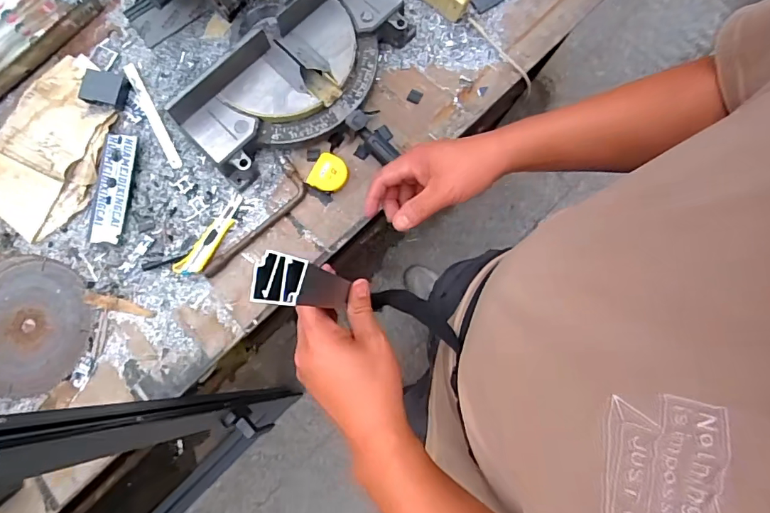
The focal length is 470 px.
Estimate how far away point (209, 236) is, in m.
0.84
